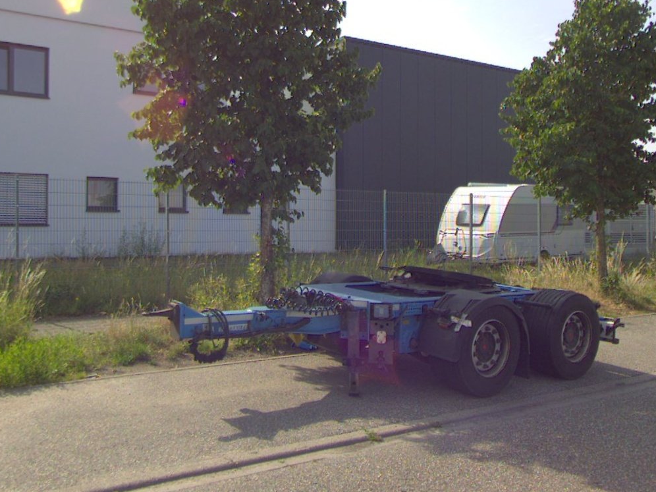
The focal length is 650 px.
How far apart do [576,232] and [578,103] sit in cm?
966

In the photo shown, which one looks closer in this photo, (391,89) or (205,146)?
(205,146)

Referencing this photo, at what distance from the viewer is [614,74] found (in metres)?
12.2

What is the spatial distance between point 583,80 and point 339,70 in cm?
686

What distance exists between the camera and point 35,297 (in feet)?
33.9

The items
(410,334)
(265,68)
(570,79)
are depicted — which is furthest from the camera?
(570,79)

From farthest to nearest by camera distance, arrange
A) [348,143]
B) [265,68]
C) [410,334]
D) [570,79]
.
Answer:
[348,143], [570,79], [265,68], [410,334]

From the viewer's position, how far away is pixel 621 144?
12.6 meters

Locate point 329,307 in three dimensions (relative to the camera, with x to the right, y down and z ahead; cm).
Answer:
(1, 56, 620)

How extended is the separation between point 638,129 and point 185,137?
826 centimetres

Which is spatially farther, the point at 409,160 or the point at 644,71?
the point at 409,160

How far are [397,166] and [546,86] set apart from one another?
15.5m

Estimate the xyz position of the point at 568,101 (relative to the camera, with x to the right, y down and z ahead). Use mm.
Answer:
(4498, -2603, 12384)

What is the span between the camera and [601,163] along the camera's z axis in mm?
12375

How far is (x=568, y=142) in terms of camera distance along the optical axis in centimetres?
1252

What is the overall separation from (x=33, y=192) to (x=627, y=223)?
20.5m

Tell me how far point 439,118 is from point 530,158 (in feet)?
56.8

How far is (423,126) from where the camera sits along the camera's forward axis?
2842cm

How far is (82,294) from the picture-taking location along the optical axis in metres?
10.5

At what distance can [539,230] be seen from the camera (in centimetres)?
2006

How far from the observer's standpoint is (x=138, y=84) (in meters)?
7.61

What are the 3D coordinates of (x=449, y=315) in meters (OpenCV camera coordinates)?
(1.10, 0.61, 6.02)

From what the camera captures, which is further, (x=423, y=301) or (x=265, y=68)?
(x=265, y=68)
